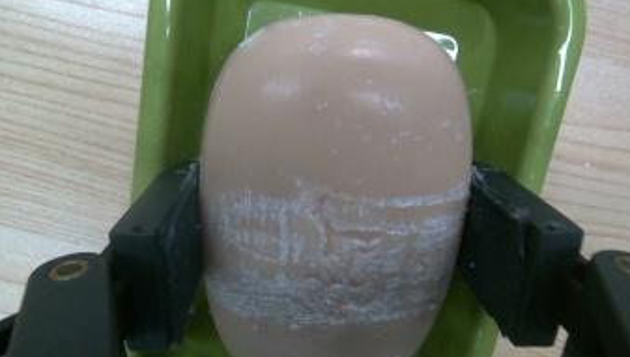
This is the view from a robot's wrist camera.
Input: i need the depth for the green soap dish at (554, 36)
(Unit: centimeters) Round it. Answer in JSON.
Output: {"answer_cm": 9}
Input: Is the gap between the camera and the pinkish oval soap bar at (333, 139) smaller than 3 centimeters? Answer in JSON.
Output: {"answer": false}
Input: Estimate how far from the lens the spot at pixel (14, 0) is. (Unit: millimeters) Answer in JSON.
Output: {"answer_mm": 115}
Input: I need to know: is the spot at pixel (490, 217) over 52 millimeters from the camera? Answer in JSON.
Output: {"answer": true}
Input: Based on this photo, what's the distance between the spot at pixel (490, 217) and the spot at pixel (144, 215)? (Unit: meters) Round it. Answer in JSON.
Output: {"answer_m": 0.06}
